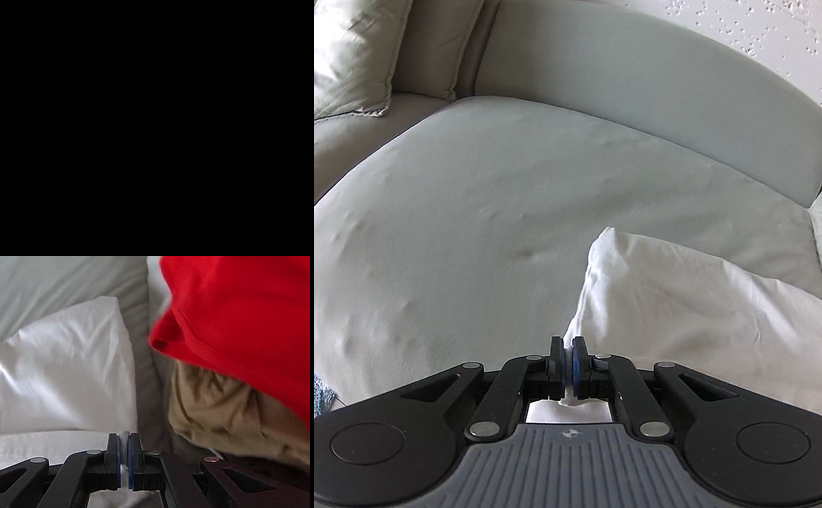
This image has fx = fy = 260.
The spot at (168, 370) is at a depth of 9.5 in.
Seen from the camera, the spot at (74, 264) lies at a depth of 14.4 in.
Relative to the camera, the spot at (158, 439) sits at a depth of 8.8 in.
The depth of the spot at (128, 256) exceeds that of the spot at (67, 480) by 10.1 in.
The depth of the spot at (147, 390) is 9.6 in.
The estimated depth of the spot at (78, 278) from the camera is 13.7 in.
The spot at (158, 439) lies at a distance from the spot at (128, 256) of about 9.9 in.
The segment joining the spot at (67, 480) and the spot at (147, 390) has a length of 6.8 in.
